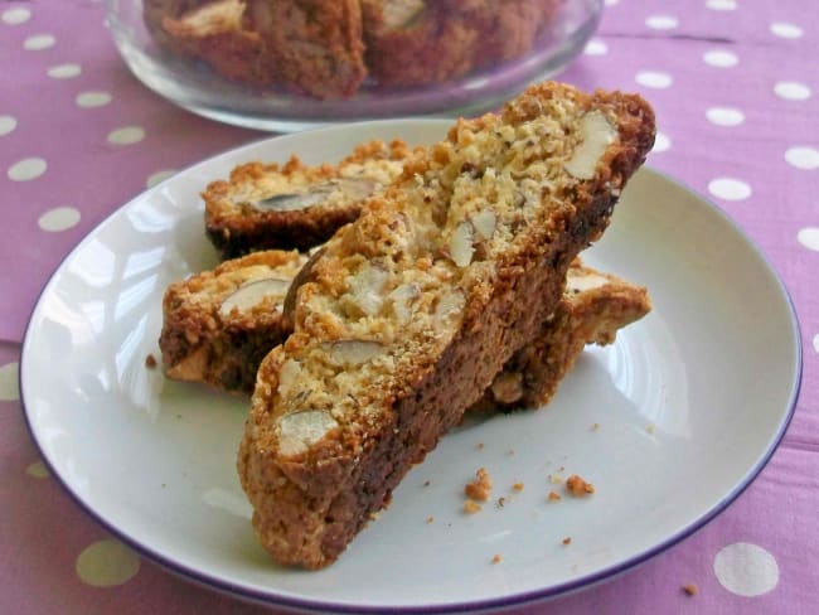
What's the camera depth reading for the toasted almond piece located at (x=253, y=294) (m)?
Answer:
0.361 meters.
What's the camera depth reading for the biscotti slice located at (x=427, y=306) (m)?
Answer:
0.320 meters.
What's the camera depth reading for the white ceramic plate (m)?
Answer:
0.317 meters.
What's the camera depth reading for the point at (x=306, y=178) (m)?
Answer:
0.403 meters.
